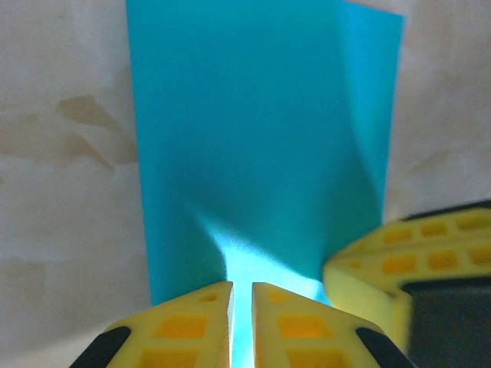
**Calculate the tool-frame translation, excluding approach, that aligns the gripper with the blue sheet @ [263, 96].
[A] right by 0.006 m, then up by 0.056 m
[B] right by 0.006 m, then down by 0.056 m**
[A]

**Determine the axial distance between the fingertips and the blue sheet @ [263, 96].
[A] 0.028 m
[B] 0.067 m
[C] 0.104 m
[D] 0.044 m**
[A]

